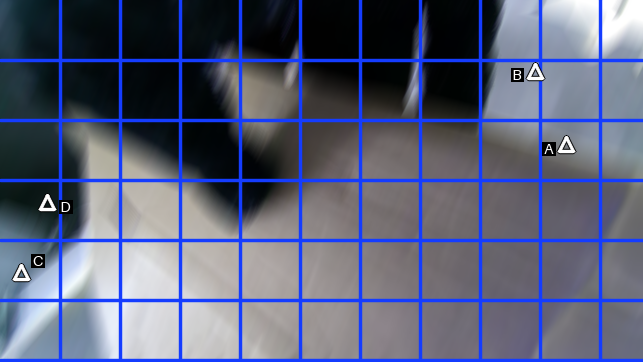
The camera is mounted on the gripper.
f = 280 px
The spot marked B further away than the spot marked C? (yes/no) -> no
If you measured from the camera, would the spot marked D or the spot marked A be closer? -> The spot marked A sits closer.
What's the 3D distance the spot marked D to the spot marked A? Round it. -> Just about 9 ft.
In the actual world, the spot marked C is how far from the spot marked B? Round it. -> My estimate is 9 ft.
